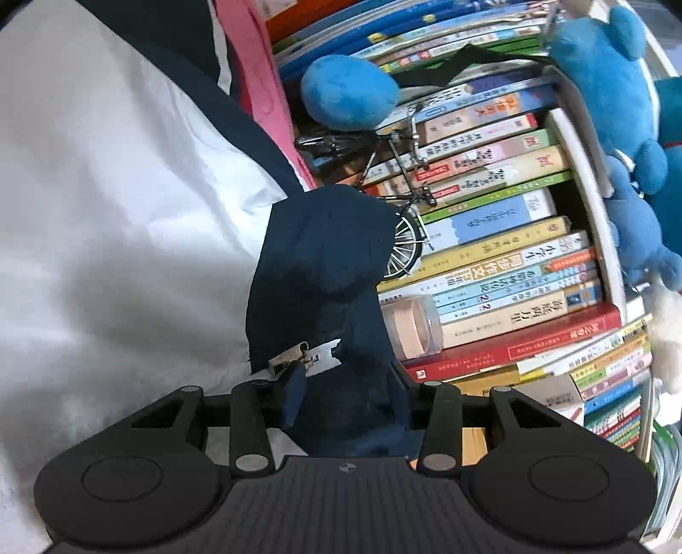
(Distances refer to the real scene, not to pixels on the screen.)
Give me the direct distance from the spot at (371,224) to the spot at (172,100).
121 mm.
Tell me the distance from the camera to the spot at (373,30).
225 mm.
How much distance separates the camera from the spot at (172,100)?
119 mm.
